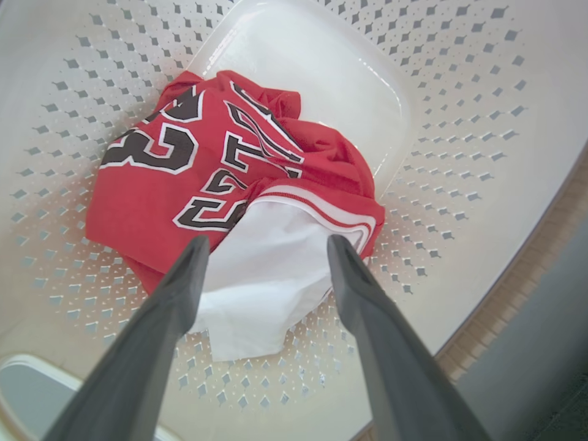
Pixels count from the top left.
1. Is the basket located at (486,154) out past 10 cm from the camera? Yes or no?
yes
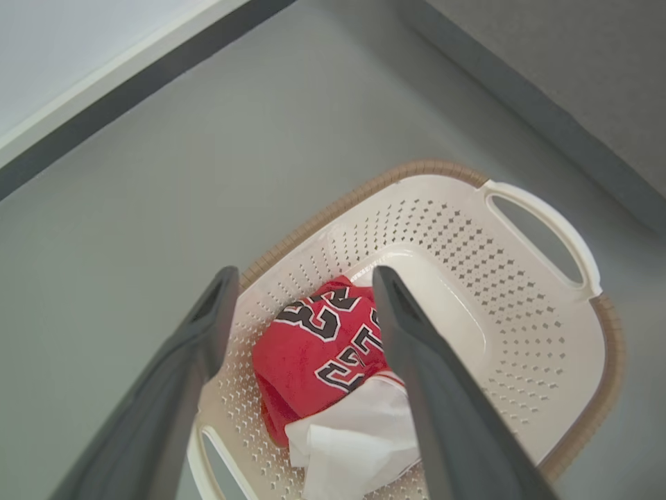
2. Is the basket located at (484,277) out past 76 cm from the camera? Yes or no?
no
